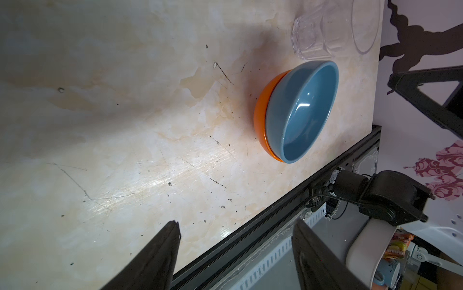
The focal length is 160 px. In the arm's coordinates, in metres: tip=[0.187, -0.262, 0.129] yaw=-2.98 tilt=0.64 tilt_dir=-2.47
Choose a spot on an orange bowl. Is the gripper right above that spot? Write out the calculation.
Orange bowl: at (264, 98)
Where the gripper would land: (177, 168)
Offset right in the image ≈ 0.092 m
Offset up in the image ≈ 0.077 m
Image right, in the arm's axes = (cos(yaw), sin(yaw)) = (cos(-2.98), sin(-2.98)) = (-0.987, -0.161)
Image up, in the arm's axes = (-sin(yaw), cos(yaw)) = (0.161, -0.987)
Move = offset right × image right + offset up × image up = 0.092 × (-0.987, -0.161) + 0.077 × (0.161, -0.987) = (-0.078, -0.091) m
Goal = tip + move = (0.187, -0.262) + (-0.078, -0.091) = (0.109, -0.353) m
Distance to move = √((-0.078)² + (-0.091)²) = 0.120 m
Lined up (within 0.02 m)? 0.120 ≥ 0.02, so no
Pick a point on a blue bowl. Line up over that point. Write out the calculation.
Blue bowl: at (295, 137)
Where the gripper would land: (177, 168)
Offset right in the image ≈ 0.161 m
Offset up in the image ≈ 0.026 m
Image right, in the arm's axes = (cos(yaw), sin(yaw)) = (cos(-2.98), sin(-2.98)) = (-0.987, -0.161)
Image up, in the arm's axes = (-sin(yaw), cos(yaw)) = (0.161, -0.987)
Move = offset right × image right + offset up × image up = 0.161 × (-0.987, -0.161) + 0.026 × (0.161, -0.987) = (-0.155, -0.052) m
Goal = tip + move = (0.187, -0.262) + (-0.155, -0.052) = (0.032, -0.314) m
Distance to move = √((-0.155)² + (-0.052)²) = 0.163 m
Lined up already (within 0.02 m)? 0.163 ≥ 0.02, so no
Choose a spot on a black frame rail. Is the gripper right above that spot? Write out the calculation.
Black frame rail: at (200, 275)
Where the gripper would land: (177, 168)
Offset right in the image ≈ 0.025 m
Offset up in the image ≈ -0.160 m
Image right, in the arm's axes = (cos(yaw), sin(yaw)) = (cos(-2.98), sin(-2.98)) = (-0.987, -0.161)
Image up, in the arm's axes = (-sin(yaw), cos(yaw)) = (0.161, -0.987)
Move = offset right × image right + offset up × image up = 0.025 × (-0.987, -0.161) + (-0.160) × (0.161, -0.987) = (-0.050, 0.154) m
Goal = tip + move = (0.187, -0.262) + (-0.050, 0.154) = (0.137, -0.108) m
Distance to move = √((-0.050)² + 0.154²) = 0.162 m
Lined up (within 0.02 m)? 0.162 ≥ 0.02, so no
